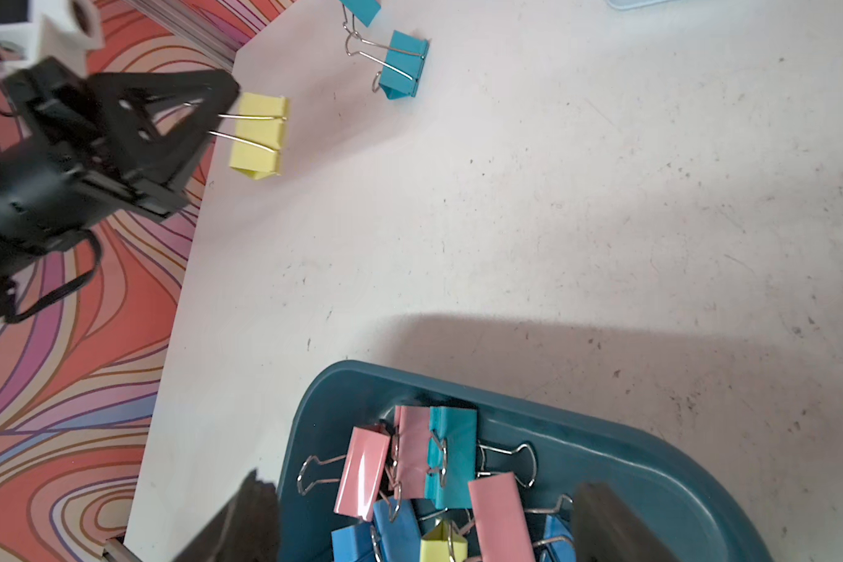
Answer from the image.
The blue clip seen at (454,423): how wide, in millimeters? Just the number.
28
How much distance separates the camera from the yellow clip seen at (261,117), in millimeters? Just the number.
285
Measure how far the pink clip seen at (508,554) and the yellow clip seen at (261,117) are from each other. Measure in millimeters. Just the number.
289
